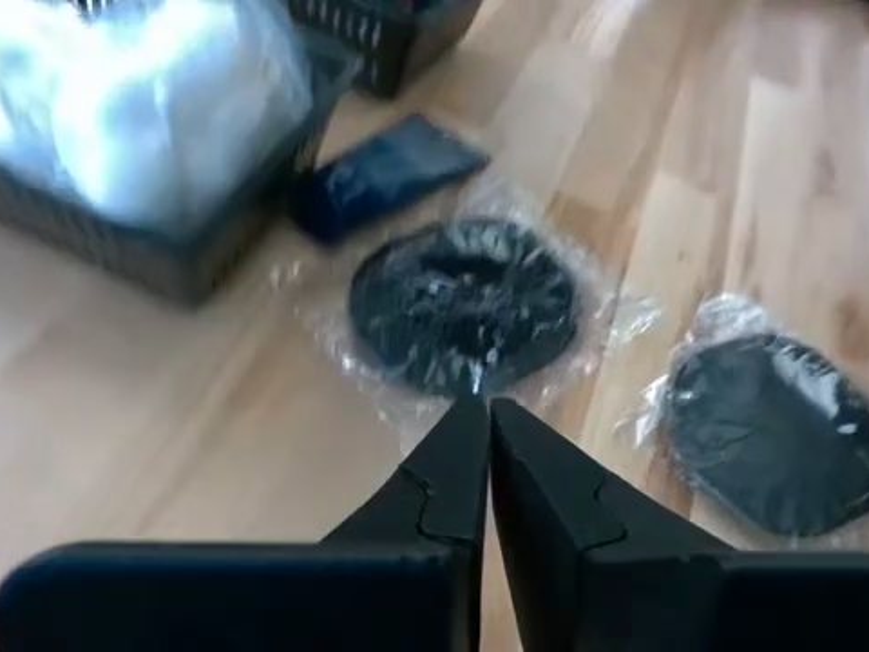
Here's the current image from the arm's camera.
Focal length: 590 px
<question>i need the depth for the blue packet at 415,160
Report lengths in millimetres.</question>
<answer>approximately 247 mm</answer>
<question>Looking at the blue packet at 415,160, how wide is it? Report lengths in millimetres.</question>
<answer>approximately 30 mm</answer>
